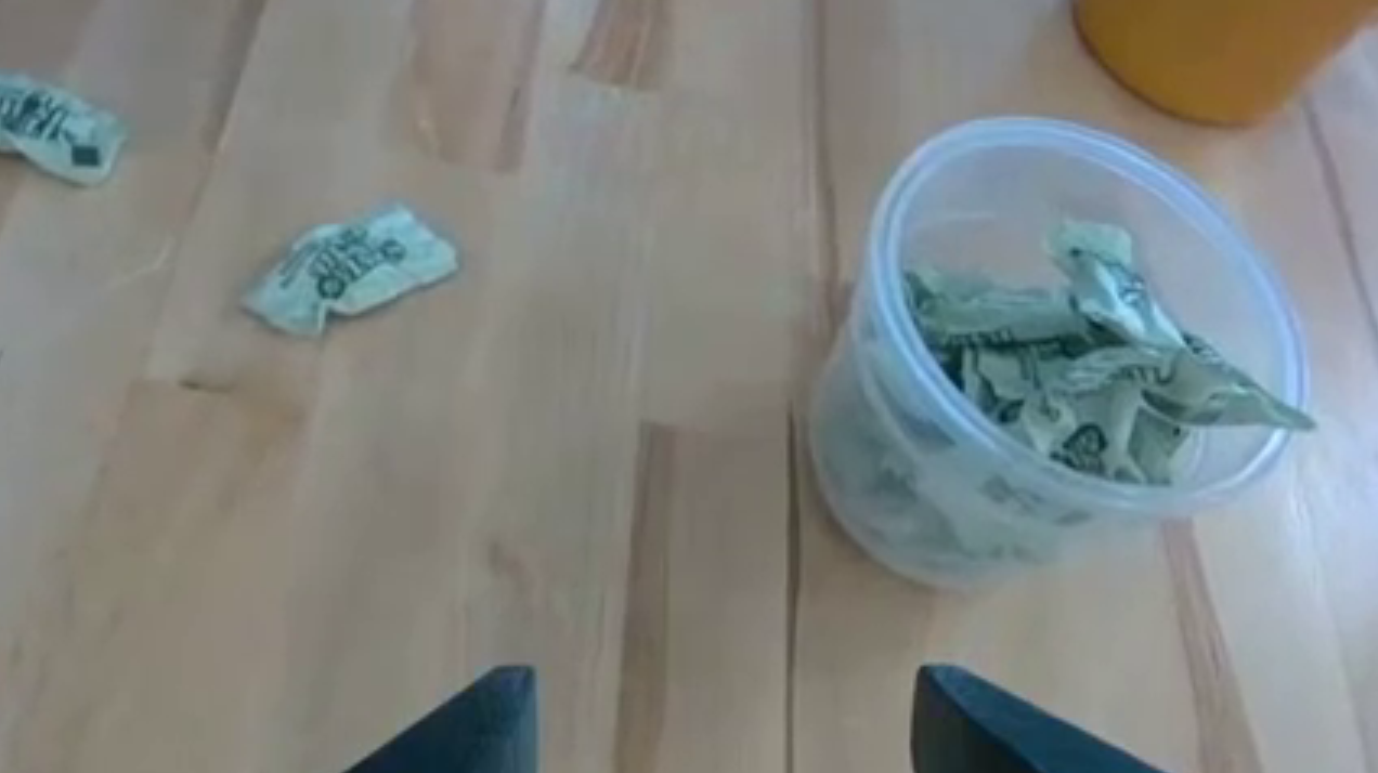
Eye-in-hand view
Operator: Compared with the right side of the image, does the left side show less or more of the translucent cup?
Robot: Less.
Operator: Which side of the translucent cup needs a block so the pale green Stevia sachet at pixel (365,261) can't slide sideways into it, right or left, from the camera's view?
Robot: Left.
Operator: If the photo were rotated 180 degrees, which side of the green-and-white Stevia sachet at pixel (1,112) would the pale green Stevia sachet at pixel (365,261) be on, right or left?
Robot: Left.
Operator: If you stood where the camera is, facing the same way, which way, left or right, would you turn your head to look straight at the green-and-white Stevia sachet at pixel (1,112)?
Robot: Left.
